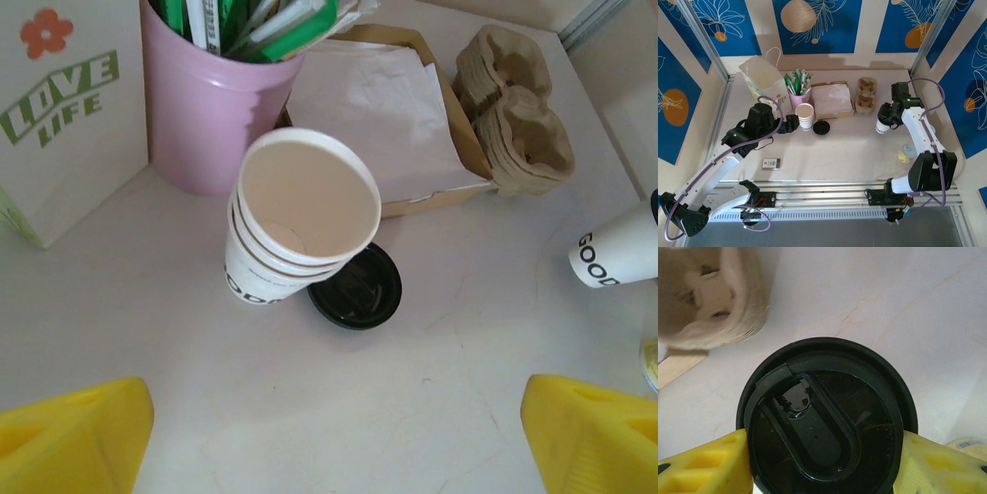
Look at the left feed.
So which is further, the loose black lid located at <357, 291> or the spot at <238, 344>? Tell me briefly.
The loose black lid located at <357, 291>.
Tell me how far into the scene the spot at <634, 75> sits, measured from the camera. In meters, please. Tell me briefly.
I'd estimate 0.688 meters.
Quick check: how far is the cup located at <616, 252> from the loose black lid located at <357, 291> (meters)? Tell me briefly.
Looks like 0.284 meters.
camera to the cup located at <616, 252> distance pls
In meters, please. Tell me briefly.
About 0.424 meters from the camera.
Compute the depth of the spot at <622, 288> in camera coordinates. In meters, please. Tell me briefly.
I'd say 0.543 meters.
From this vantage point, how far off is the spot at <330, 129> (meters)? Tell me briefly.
0.411 meters from the camera.
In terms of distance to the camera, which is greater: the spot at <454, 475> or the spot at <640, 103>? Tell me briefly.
The spot at <640, 103> sits farther back.
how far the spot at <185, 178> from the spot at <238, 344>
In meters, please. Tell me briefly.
Around 0.146 meters, point to point.
